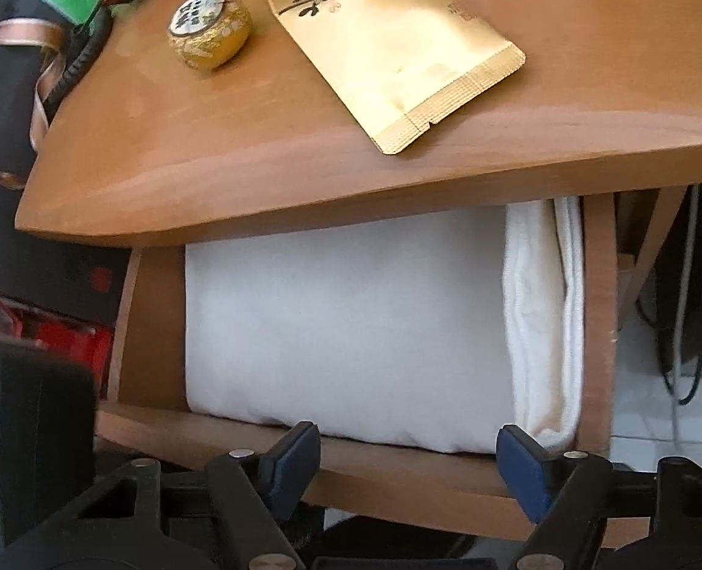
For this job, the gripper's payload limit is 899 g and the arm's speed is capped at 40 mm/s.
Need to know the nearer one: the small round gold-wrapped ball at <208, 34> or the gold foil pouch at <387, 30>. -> The gold foil pouch.
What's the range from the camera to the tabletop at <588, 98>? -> Its depth is about 4.6 inches.
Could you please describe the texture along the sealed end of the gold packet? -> Fine ribbed lines
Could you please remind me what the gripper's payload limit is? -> 899 g
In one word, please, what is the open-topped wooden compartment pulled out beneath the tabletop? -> Drawer
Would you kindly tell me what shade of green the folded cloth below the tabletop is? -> It's white, not green
